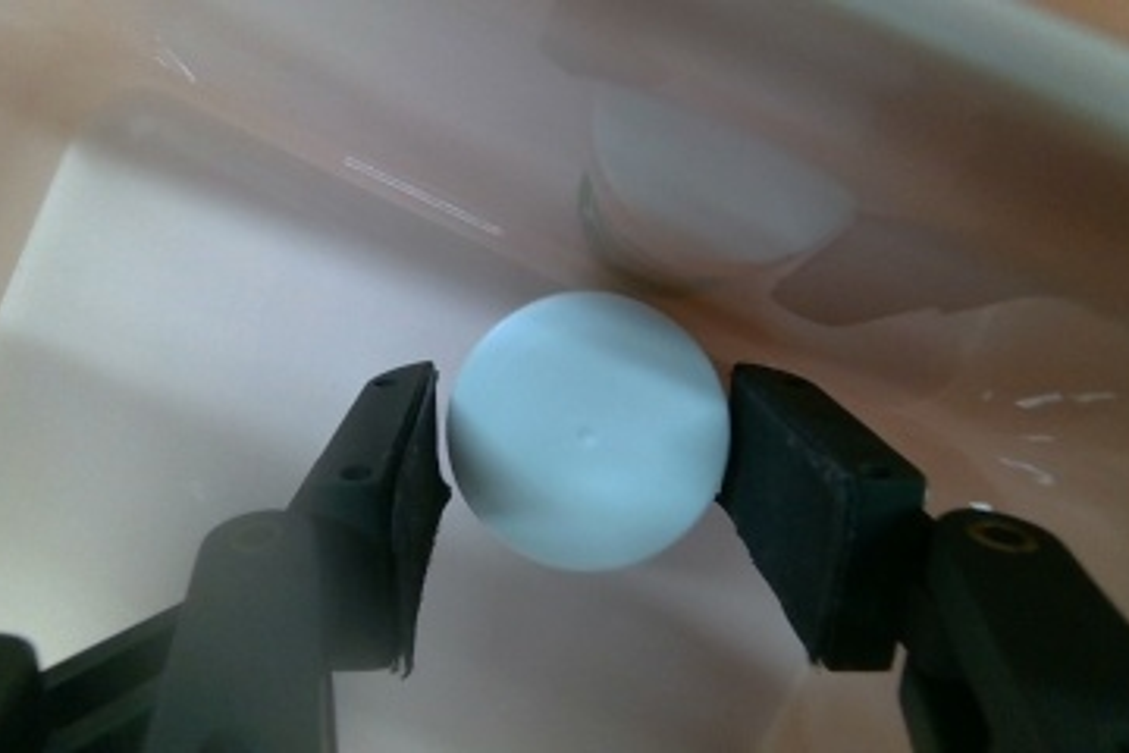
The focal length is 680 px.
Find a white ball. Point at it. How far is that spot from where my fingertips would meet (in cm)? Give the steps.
Where the fingertips would meet: at (576, 415), depth ≈ 11.2 cm
White ball: at (591, 431), depth ≈ 8.0 cm
Ahead = object depth − fingertip depth = 8.0 − 11.2 = -3.2 cm
Right of the fingertips ≈ -0.1 cm
Down from the fingertips ≈ 0.0 cm
Distance = √(ahead² + right² + down²) = √((-3.2)² + (-0.1)² + 0.0²) = 3.2 cm
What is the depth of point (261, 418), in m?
0.157
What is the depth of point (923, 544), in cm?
6.8
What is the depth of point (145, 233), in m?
0.156
